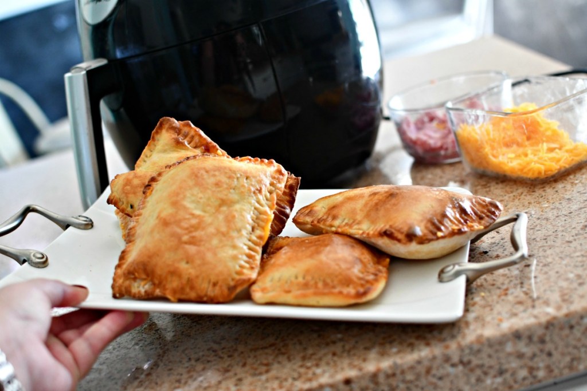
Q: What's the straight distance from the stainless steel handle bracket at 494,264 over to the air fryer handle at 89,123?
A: 36.7 centimeters
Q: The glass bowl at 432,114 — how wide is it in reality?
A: 10.5 centimeters
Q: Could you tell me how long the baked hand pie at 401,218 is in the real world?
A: 12.6 centimeters
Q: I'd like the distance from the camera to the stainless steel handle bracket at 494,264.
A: 54.7 centimeters
